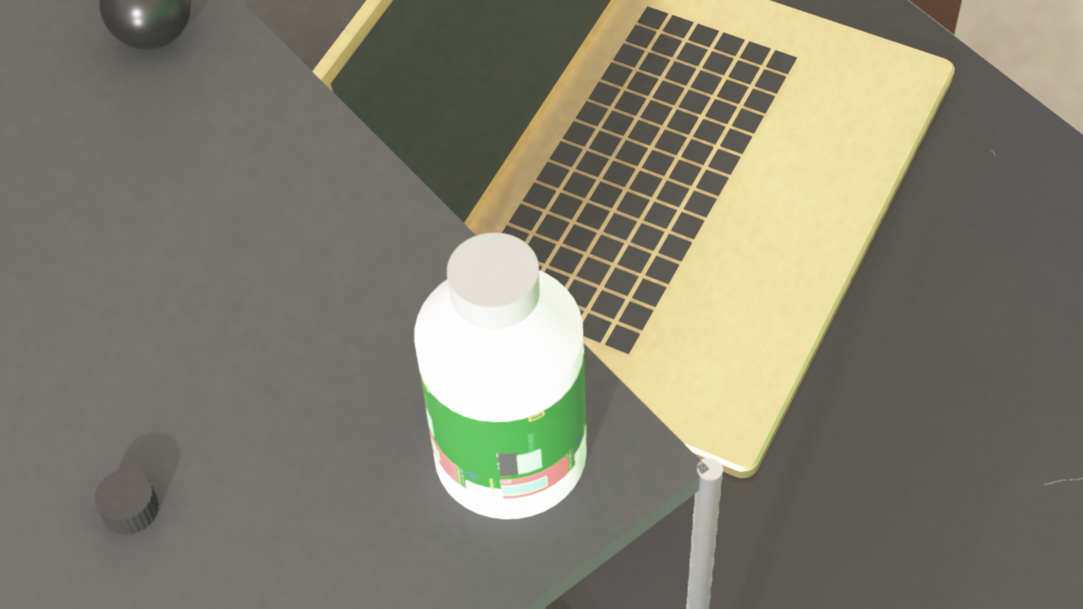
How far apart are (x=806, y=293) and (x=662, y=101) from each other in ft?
0.580

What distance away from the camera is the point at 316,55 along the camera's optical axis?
123.8cm

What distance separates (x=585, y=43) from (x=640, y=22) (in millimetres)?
43

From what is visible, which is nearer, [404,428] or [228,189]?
[404,428]

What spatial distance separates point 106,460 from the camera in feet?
2.252

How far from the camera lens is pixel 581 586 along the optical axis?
1004mm

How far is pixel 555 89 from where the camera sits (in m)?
1.192

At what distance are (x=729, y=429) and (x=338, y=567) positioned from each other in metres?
0.429

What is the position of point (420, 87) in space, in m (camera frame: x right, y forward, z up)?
(-0.069, 1.023, 0.124)

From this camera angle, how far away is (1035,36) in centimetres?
178.1

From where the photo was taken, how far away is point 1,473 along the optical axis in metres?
0.685

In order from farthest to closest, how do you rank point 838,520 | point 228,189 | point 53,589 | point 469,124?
1. point 469,124
2. point 838,520
3. point 228,189
4. point 53,589

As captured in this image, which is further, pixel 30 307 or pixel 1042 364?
pixel 1042 364

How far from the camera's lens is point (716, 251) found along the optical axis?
1.117 m

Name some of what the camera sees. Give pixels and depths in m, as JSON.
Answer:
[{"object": "laptop", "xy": [658, 173], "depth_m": 1.153}]

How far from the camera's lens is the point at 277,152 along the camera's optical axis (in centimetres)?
77.0

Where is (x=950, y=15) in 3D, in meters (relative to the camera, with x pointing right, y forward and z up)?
(0.530, 2.326, 0.374)

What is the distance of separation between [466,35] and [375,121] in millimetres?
100
